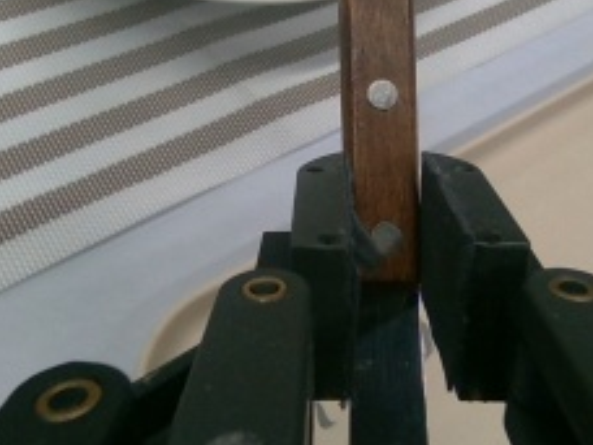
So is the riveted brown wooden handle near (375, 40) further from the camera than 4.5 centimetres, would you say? yes
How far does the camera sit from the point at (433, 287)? 9.3 centimetres
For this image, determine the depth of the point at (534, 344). 6.9 centimetres
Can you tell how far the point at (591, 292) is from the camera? 7.1 centimetres
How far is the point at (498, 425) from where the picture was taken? 18.9 centimetres
